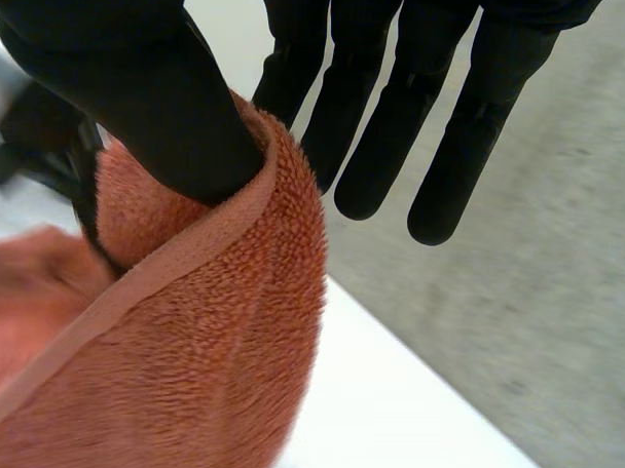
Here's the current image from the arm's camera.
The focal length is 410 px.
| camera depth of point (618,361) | 574 mm |
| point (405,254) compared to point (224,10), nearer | point (405,254) |
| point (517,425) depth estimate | 635 mm |
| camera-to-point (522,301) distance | 648 mm |
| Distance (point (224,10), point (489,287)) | 927 mm |
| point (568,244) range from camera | 620 mm |
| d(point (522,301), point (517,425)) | 193 mm |
